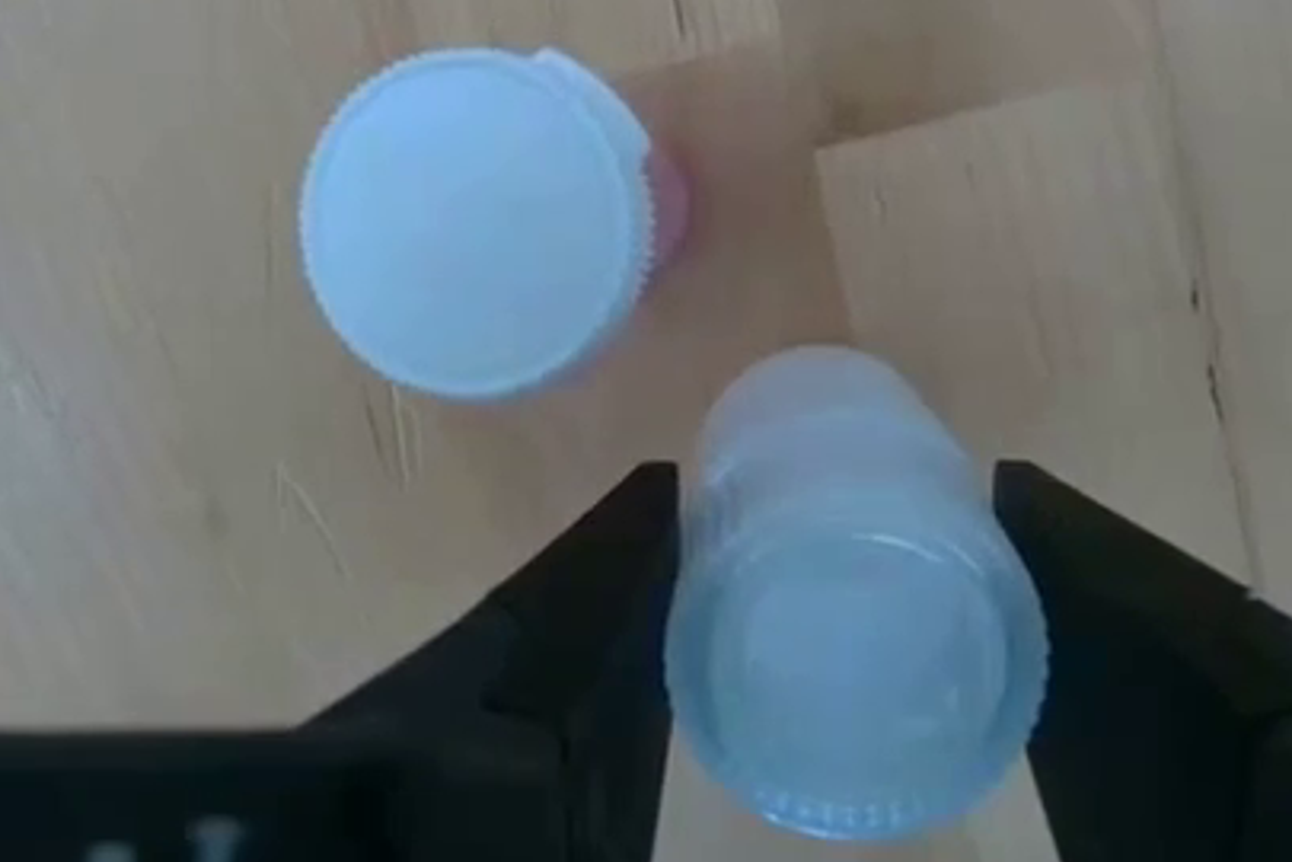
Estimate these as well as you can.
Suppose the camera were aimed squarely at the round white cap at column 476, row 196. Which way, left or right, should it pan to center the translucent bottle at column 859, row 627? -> right
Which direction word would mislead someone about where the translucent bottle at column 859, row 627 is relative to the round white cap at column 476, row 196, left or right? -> left
